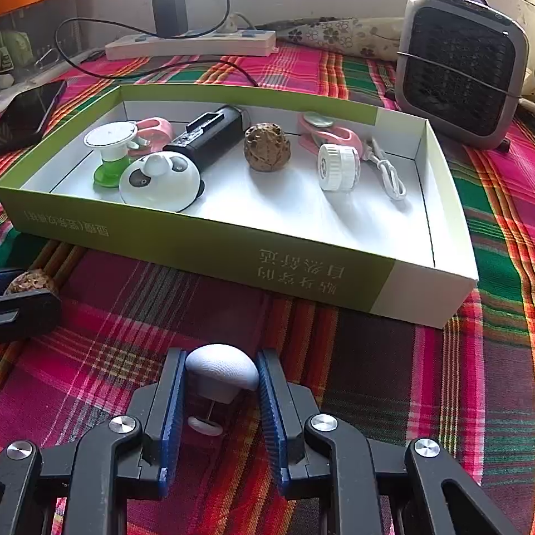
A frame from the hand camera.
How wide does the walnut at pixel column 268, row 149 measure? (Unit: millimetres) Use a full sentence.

From the image, the width of the walnut at pixel column 268, row 149 is estimated at 27 mm.

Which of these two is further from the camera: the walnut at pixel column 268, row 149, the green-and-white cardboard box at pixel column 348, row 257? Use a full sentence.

Between the walnut at pixel column 268, row 149 and the green-and-white cardboard box at pixel column 348, row 257, the one lying at greater depth is the walnut.

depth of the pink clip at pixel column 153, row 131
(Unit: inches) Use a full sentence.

The estimated depth of the pink clip at pixel column 153, row 131 from the camera is 8.3 in.

